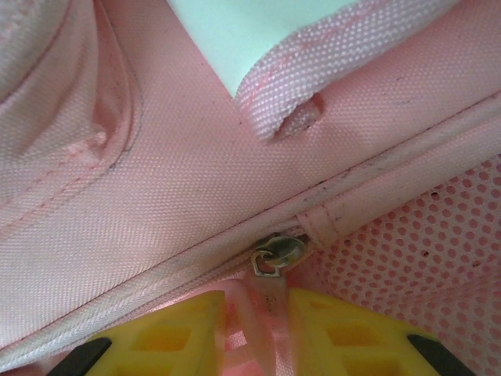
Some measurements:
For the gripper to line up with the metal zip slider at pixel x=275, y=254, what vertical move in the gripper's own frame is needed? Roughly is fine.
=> Up by 0.02 metres
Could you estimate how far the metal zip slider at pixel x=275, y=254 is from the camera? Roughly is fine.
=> Approx. 0.09 metres
